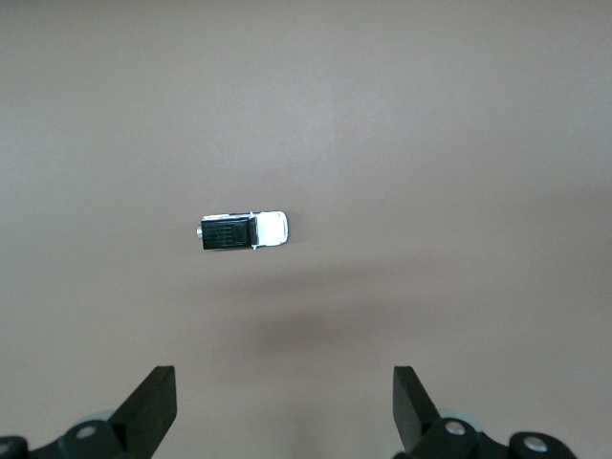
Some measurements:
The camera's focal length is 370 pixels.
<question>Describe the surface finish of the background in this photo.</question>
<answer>It is a plain, smooth greyish-beige surface with soft, blurry reflections.</answer>
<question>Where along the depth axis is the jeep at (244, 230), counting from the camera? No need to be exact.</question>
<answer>21 inches</answer>
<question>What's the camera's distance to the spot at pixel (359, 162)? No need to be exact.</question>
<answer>22 inches</answer>
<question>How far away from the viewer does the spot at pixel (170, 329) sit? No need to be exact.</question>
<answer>24 inches</answer>
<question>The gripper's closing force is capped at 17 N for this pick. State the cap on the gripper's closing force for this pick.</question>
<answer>The closing force is capped at 17 N.</answer>
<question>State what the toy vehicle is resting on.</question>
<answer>The toy vehicle is on a smooth, greyish-beige surface.</answer>
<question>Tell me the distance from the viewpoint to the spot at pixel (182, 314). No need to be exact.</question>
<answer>24 inches</answer>
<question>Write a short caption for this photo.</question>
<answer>Toy car below an open gripper</answer>
